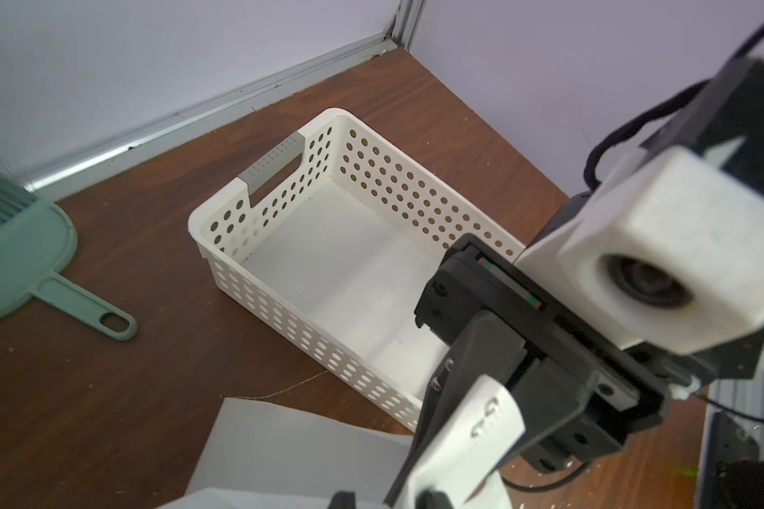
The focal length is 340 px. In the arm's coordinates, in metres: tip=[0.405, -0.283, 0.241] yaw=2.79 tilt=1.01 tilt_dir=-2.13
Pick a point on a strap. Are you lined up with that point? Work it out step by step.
Strap: at (476, 422)
Going straight down, the gripper lands at: (308, 506)
Offset right in the picture ≈ 0.020 m
Offset up in the picture ≈ 0.017 m
Picture right, in the arm's axes = (cos(yaw), sin(yaw)) = (cos(2.79), sin(2.79)) = (-0.939, 0.344)
Picture up, in the arm's axes = (-sin(yaw), cos(yaw)) = (-0.344, -0.939)
Move = offset right × picture right + offset up × picture up = 0.020 × (-0.939, 0.344) + 0.017 × (-0.344, -0.939) = (-0.025, -0.009) m
New position = tip + move = (0.405, -0.283) + (-0.025, -0.009) = (0.380, -0.292) m
Distance to move = √((-0.025)² + (-0.009)²) = 0.027 m
Lined up (within 0.02 m)? 0.027 ≥ 0.02, so no
